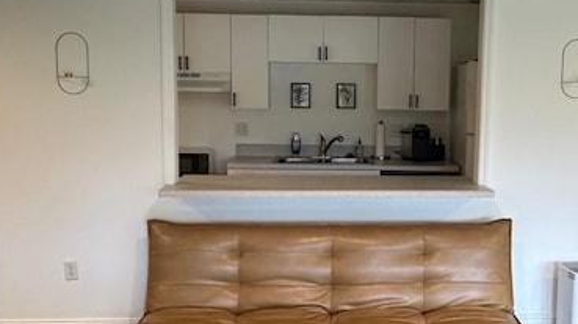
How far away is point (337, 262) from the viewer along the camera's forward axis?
332 centimetres

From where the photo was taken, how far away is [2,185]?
374 cm

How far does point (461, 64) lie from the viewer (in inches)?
209

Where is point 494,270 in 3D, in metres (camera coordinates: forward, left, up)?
(3.26, -1.12, -0.59)

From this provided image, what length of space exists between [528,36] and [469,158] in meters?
1.38

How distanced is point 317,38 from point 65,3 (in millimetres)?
2245

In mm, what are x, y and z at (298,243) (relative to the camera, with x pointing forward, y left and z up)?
(3355, -55, -442)

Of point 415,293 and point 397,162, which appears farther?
point 397,162

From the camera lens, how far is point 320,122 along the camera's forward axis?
18.7ft

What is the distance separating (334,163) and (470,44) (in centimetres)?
166

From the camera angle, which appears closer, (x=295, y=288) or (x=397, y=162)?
(x=295, y=288)

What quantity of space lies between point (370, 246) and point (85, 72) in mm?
1891

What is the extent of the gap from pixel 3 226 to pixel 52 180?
1.28 feet

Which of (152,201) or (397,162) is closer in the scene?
(152,201)

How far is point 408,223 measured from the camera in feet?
11.6

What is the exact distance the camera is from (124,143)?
3.67 meters

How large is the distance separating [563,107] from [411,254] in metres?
1.29

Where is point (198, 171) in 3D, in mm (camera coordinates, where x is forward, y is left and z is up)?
(5661, 807, -85)

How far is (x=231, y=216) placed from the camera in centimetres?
370

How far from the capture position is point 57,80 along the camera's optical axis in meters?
3.65

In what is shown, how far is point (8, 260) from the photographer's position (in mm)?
3779
